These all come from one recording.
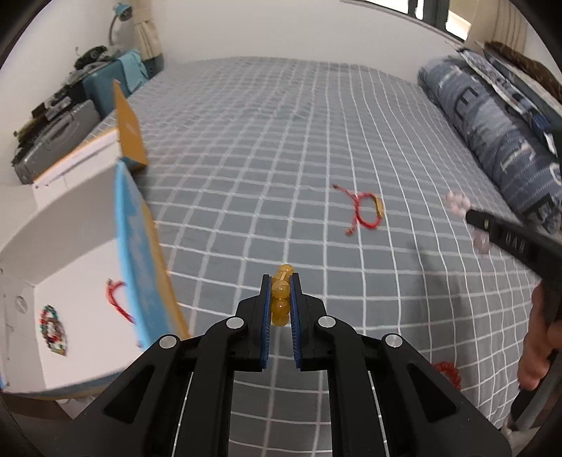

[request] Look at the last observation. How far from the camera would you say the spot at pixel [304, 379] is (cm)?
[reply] 18.5 centimeters
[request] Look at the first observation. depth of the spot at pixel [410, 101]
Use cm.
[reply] 66.3 centimeters
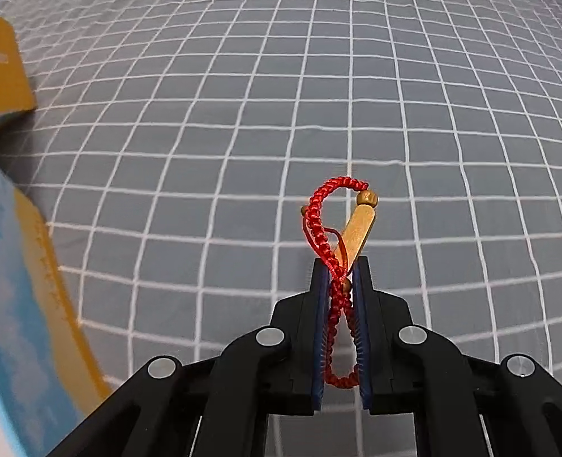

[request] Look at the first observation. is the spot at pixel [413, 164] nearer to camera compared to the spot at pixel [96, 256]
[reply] no
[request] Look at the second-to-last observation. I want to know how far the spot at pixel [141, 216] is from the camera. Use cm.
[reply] 23.1 centimeters
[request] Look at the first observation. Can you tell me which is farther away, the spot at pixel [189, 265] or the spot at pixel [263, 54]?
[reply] the spot at pixel [263, 54]
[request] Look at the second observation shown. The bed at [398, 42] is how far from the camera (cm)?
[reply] 35.3 centimeters
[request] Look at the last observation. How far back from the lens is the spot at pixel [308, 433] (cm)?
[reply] 18.9 centimeters
